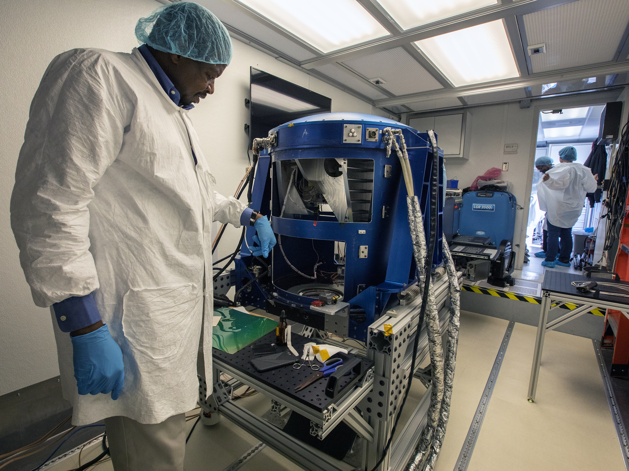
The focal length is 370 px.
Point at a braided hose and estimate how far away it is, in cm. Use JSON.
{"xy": [400, 156], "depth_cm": 141.1}
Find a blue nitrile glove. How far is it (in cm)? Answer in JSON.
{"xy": [98, 363], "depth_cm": 92.9}
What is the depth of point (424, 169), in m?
1.496
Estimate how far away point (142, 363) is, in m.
1.005
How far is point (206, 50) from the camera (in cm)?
107.1
